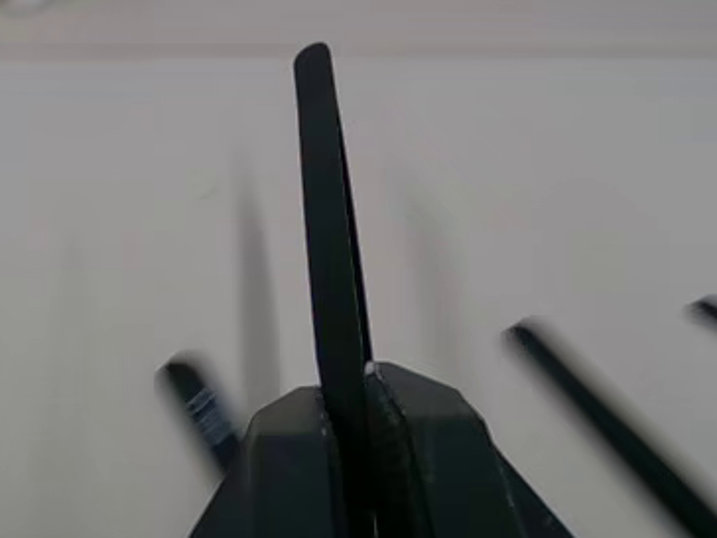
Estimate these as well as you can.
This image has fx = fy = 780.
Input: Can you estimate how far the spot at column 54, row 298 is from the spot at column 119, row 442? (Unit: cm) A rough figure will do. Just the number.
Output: 4
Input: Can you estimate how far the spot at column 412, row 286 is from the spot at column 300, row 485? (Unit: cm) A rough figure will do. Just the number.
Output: 10
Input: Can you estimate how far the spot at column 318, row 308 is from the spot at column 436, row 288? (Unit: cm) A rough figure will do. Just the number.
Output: 7
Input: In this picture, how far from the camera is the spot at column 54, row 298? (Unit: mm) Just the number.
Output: 155
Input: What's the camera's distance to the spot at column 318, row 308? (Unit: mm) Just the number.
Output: 105
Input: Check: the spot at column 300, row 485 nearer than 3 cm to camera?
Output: no
